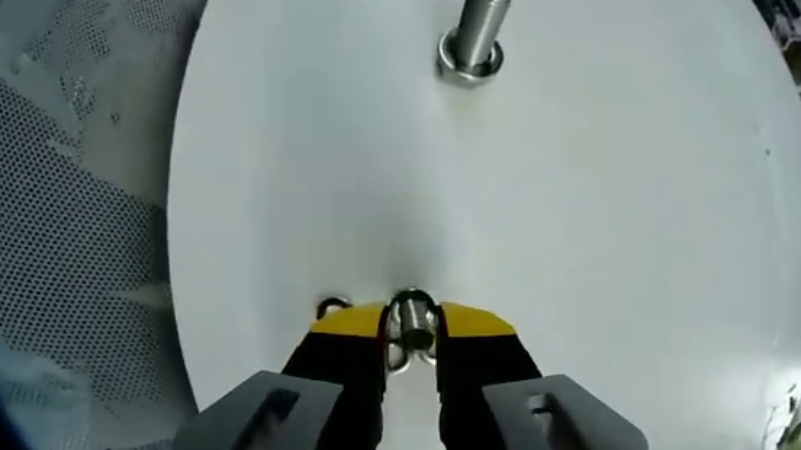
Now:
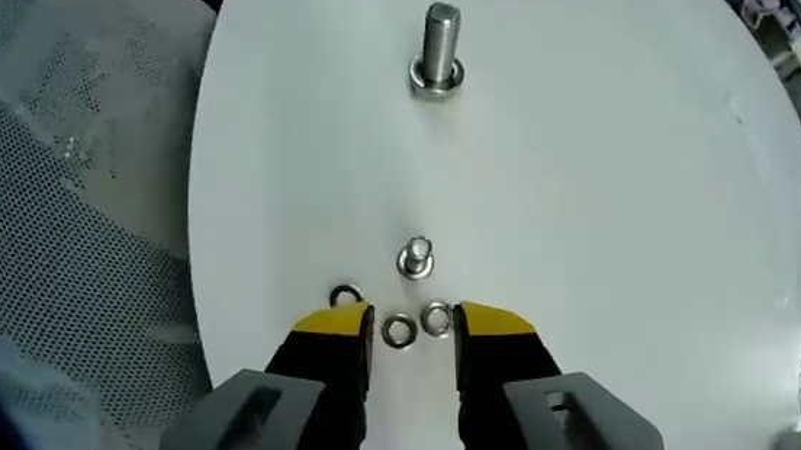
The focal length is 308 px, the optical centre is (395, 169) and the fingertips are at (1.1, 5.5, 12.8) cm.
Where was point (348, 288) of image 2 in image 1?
[335, 300]
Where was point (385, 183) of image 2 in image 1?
[394, 178]
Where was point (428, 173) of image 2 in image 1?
[447, 171]
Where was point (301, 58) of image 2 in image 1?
[311, 17]
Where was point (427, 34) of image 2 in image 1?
[467, 7]
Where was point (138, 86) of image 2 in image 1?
[140, 36]
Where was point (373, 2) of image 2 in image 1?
out of view
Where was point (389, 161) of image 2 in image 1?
[402, 153]
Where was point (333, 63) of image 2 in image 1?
[348, 27]
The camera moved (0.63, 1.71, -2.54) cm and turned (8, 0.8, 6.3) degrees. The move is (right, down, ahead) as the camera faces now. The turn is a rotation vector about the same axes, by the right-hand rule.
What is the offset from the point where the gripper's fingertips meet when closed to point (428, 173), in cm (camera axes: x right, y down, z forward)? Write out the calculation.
Match in image 1: (447, 171)
Lens distortion: small
With the camera's turn undone = (447, 171) rotated by (-8, -0.8, -6.3) degrees = (445, 209)
Parallax in y = 209 - 173 = 36 px
Pixels from centre = 209 - 169 = 40 px
Depth = (focal length * move down - pixels from centre * move ahead) / parallax = (308 * 1.71 - 40 * (-2.54)) / 36 = (526.68 - (-101.6)) / 36 = 628.28 / 36 = 17.5 cm
Right of the camera = (x - centre x) * depth / focal length = (428 - 395) * 17.5 / 308 = 1.9 cm
Down from the camera = (y - centre y) * depth / focal length = (173 - 169) * 17.5 / 308 = 0.2 cm
Offset = (right, down, depth) - fingertips = (1.9, 0.2, 17.5) - (1.1, 5.5, 12.8) = (0.8, -5.3, 4.7) cm
If I closed now, would that point be between the fingertips? no
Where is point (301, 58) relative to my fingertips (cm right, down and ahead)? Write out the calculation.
Match in image 1: (311, 17)
Lens distortion: too large to triangulate
Depth by eye ≈ 22.7 cm
Right of the camera ≈ -7.6 cm
Down from the camera ≈ -8.9 cm
Offset = (right, down, depth) - fingertips = (-7.6, -8.9, 22.7) - (1.1, 5.5, 12.8) = (-8.7, -14.4, 9.9) cm
If I closed now, would that point be between the fingertips? no
